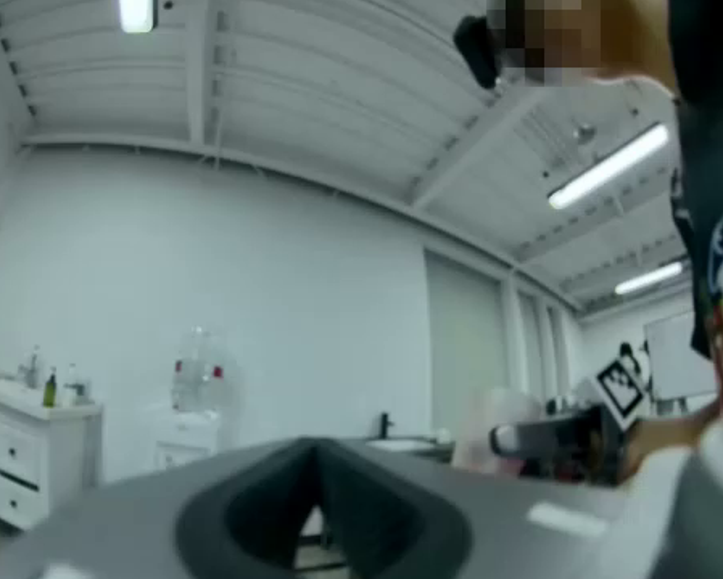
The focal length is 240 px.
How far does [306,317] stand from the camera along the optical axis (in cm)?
161.5

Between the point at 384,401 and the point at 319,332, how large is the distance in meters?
0.690

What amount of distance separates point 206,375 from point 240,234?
107.5 cm

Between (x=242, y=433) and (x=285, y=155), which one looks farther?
(x=285, y=155)

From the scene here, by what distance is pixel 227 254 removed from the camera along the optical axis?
1.507 metres

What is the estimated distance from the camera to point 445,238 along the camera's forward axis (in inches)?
110.04

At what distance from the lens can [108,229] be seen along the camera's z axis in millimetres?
1133

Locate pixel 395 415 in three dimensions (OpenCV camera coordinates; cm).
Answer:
(27.2, 91.8, 165.3)

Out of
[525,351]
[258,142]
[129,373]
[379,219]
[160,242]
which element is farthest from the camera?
[525,351]

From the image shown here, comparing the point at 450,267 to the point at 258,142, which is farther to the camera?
the point at 450,267

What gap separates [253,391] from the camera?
1.259m

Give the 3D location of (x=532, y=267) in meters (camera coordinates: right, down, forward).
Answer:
(2.504, -0.358, 3.327)

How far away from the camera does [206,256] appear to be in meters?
1.429

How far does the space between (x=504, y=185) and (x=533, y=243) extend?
1.251 m

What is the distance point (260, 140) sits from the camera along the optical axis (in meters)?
1.785

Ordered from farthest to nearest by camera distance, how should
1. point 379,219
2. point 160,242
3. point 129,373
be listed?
point 379,219
point 160,242
point 129,373

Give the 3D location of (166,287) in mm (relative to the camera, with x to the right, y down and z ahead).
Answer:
(-1207, -43, 1225)

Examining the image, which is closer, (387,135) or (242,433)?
(242,433)

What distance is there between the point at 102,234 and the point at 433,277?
9.971 ft

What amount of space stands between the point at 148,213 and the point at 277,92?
1.276 m

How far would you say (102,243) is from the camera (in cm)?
108.1

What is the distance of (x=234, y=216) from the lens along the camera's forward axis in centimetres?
164.6

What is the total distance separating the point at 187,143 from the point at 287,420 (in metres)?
2.183
